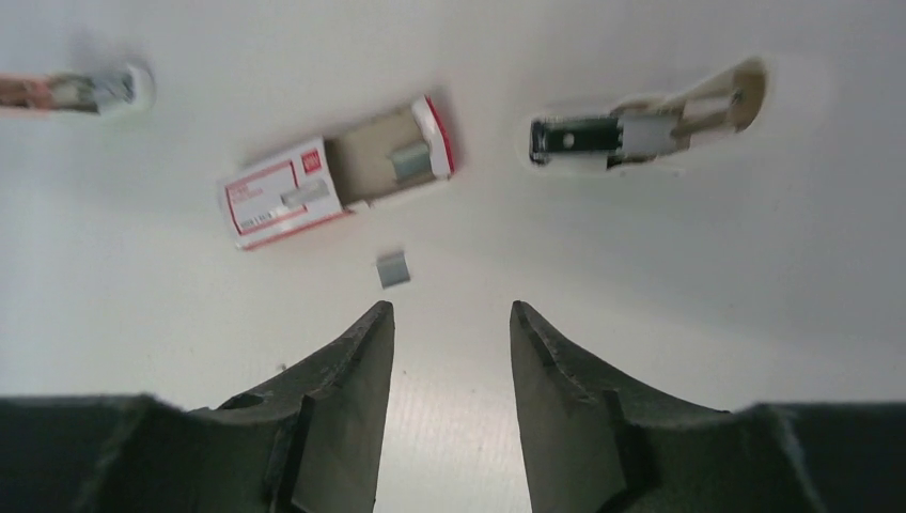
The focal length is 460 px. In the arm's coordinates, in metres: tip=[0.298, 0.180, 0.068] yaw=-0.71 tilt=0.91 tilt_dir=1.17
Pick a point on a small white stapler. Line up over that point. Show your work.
Small white stapler: pixel (641, 135)
Going straight down, the gripper lands at: (501, 289)
Error right in the image ≈ 0.058 m
Error up in the image ≈ 0.060 m
Image right, in the arm's axes = (cos(yaw), sin(yaw)) = (cos(-0.71), sin(-0.71)) = (0.758, -0.652)
Image up, in the arm's axes = (-sin(yaw), cos(yaw)) = (0.652, 0.758)
Move = error right × image right + error up × image up = 0.058 × (0.758, -0.652) + 0.060 × (0.652, 0.758) = (0.083, 0.008) m
Target = tip + move = (0.298, 0.180) + (0.083, 0.008) = (0.381, 0.188) m
Distance to move = √(0.083² + 0.008²) = 0.083 m
Already lined up (within 0.02 m)? 0.083 ≥ 0.02, so no
